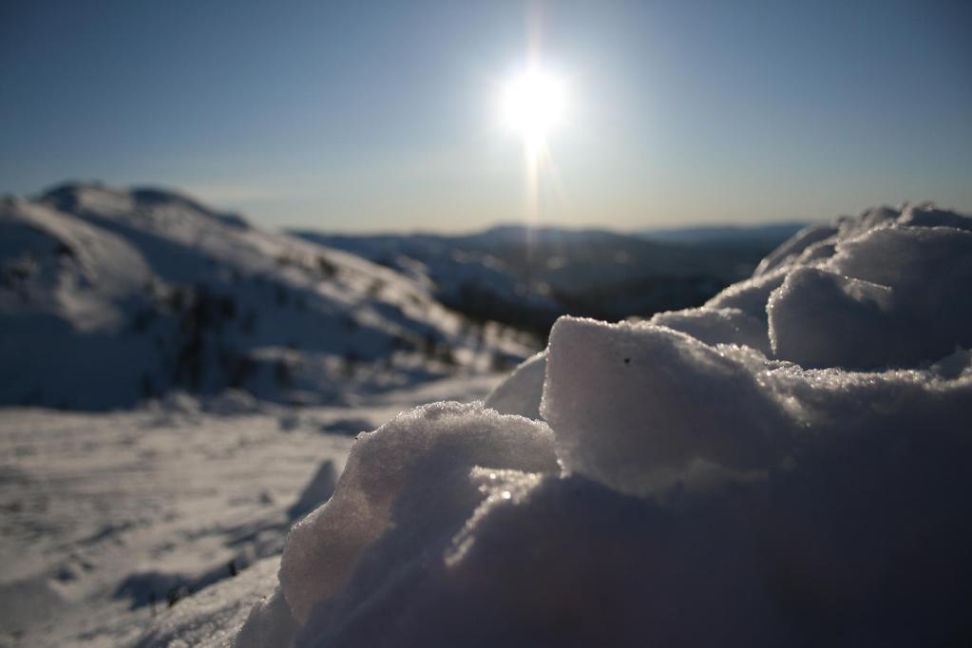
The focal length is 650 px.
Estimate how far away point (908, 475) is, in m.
0.398
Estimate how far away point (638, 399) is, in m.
0.419
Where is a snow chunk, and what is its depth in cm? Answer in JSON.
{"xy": [398, 474], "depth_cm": 45.5}
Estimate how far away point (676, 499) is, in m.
0.394
